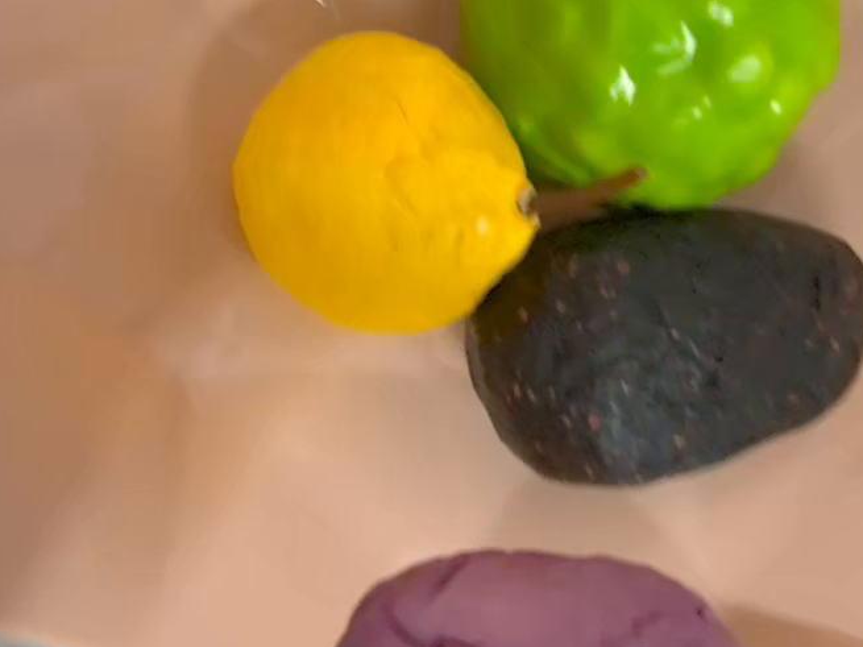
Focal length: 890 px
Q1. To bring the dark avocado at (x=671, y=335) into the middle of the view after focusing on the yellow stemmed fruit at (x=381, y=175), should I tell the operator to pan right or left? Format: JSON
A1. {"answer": "right"}

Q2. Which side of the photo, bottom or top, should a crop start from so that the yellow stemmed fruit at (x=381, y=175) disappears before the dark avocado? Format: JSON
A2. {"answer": "top"}

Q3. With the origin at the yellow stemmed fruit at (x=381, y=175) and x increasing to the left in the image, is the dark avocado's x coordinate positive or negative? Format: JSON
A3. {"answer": "negative"}

